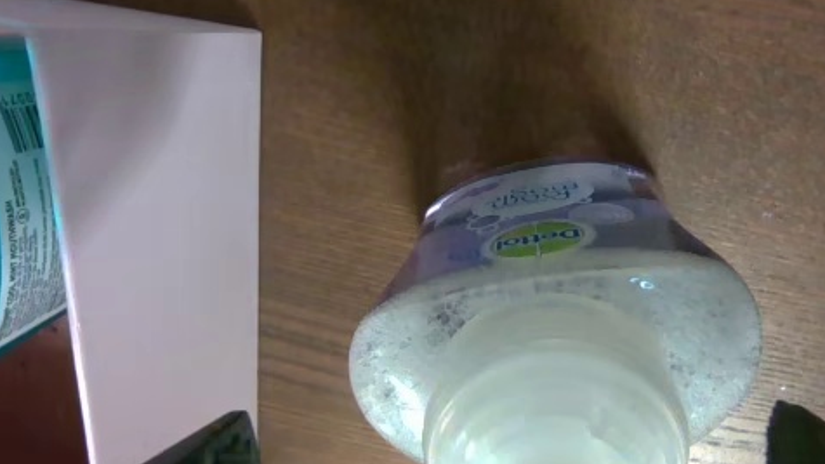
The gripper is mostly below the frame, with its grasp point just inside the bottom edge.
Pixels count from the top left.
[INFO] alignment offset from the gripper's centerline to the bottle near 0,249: 0.096 metres left and 0.023 metres up
